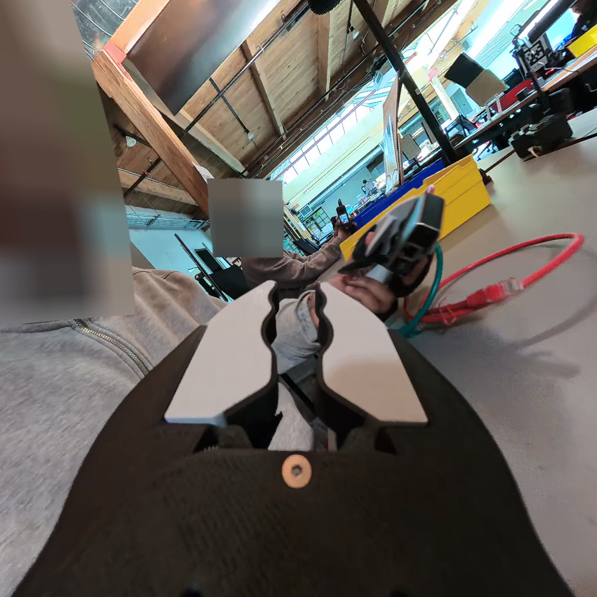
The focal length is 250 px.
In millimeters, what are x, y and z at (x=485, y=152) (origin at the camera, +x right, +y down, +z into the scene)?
(3647, -2851, 4892)

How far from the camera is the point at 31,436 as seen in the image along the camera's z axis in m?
0.172

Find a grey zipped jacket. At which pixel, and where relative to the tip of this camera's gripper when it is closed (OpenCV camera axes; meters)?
(64,387), offset (-0.192, 0.081, 0.060)

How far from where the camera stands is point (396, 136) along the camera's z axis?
1071 millimetres

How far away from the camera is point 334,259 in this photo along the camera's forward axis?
1194mm

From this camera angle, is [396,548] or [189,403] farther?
[189,403]

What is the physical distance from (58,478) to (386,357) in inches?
9.00

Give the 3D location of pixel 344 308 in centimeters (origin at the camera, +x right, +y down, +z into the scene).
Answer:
(2.0, 0.4, 10.7)

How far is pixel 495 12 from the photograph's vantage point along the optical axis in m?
4.651

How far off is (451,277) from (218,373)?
36.6cm

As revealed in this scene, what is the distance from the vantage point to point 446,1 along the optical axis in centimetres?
489.2

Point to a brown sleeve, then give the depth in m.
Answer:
[290,268], 1.220 m

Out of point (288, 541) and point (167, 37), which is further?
point (167, 37)

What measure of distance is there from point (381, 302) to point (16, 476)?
31.7 centimetres

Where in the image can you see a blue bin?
(404, 190)

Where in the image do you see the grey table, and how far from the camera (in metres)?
(484, 404), 0.175 metres

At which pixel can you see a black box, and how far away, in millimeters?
(542, 135), 522 millimeters

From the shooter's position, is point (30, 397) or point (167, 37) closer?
point (30, 397)

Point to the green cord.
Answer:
[433,290]

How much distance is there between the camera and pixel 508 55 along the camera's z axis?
4.199 m

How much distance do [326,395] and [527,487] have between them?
13.7 centimetres

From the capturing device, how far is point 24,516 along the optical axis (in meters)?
0.148

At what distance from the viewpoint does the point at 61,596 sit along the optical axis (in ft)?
0.119
